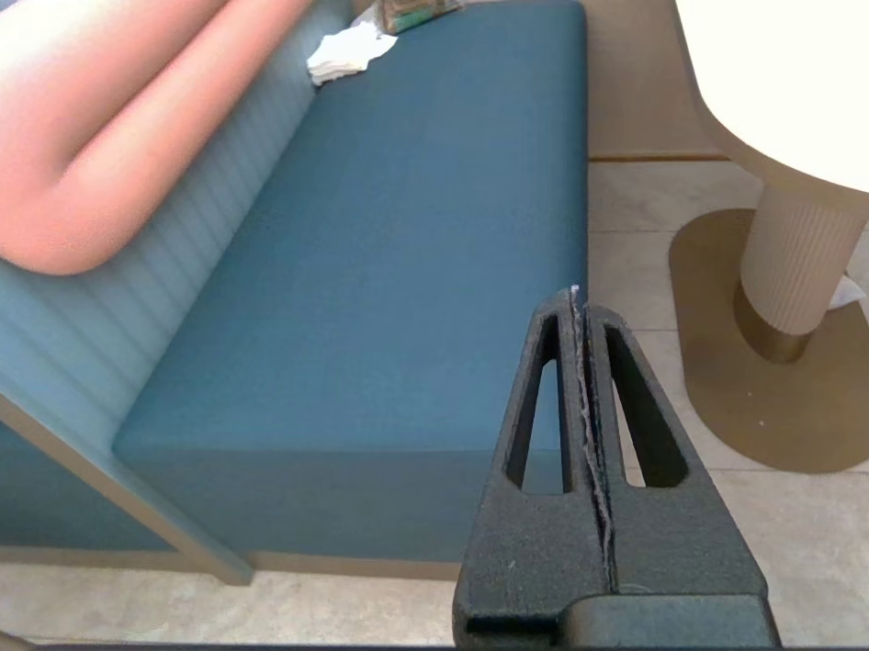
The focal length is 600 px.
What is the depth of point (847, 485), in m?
0.994
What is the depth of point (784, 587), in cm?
89.4
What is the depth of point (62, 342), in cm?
56.2
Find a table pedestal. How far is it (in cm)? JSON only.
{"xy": [789, 387], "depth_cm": 111.5}
